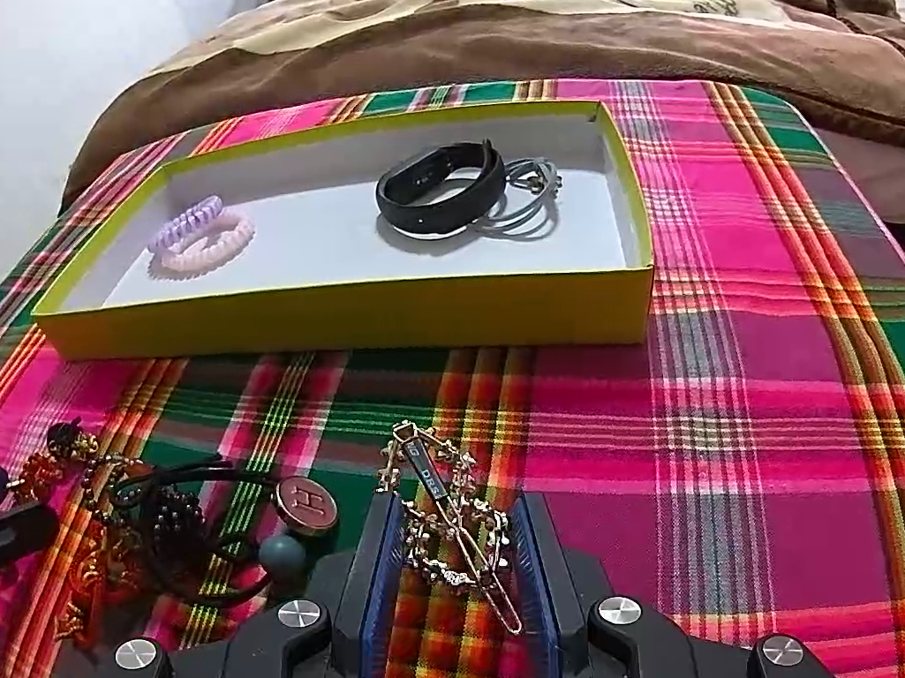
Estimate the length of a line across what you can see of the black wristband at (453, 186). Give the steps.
True size ≈ 6.1 cm
Edge pixels: (382, 215), (504, 167)
Size in the image = √((504 − 382)² + (215 − 167)²) = 131 px
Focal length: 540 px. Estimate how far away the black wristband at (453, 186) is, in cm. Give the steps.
Distance = focal length × true size / size in the image = 540 × 6.1 / 131 = 25.1 cm
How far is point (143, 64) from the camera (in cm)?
150.9
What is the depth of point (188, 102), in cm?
70.8
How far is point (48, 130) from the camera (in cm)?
118.6
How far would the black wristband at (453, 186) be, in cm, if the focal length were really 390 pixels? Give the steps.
Distance = focal length × true size / size in the image = 390 × 6.1 / 131 = 18.2 cm
